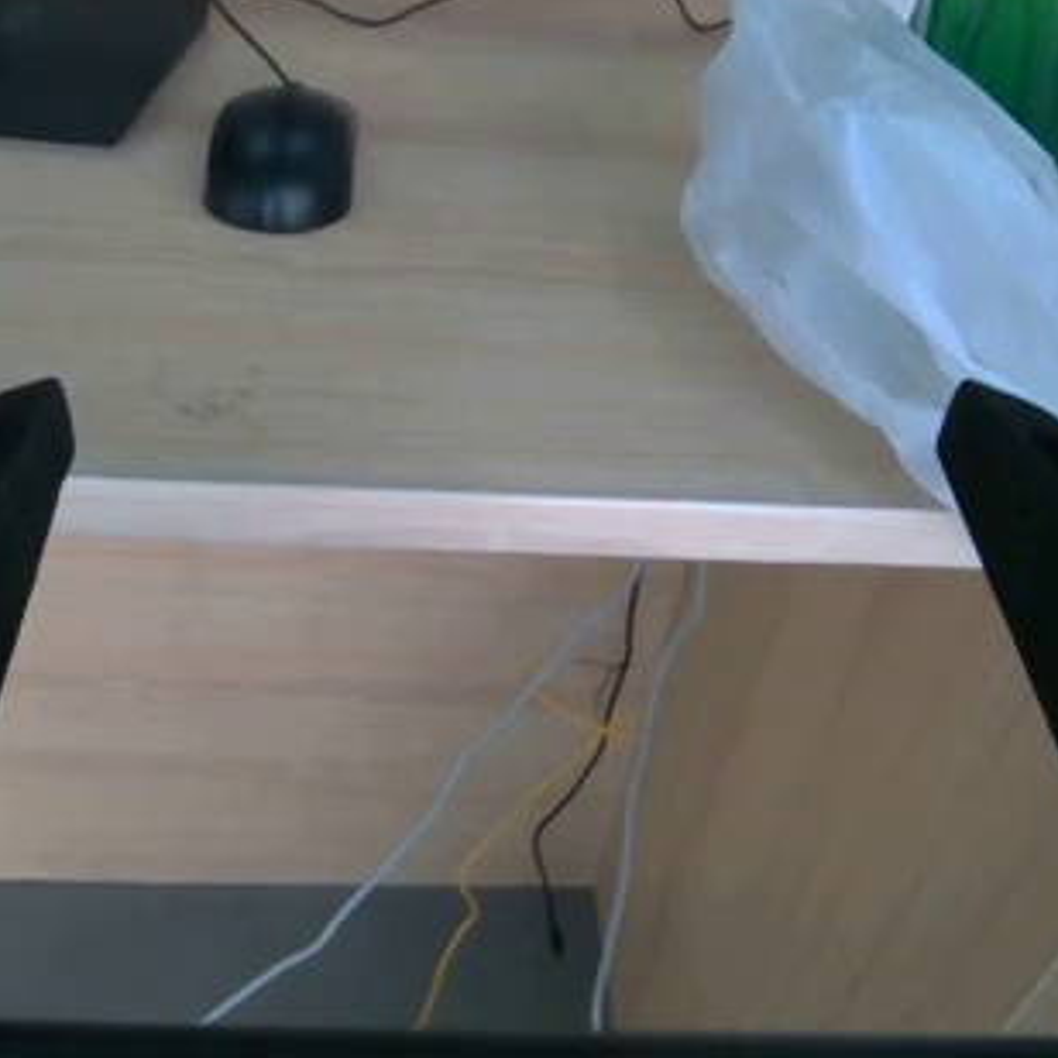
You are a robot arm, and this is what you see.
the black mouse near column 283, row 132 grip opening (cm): 5
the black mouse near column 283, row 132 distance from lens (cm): 38
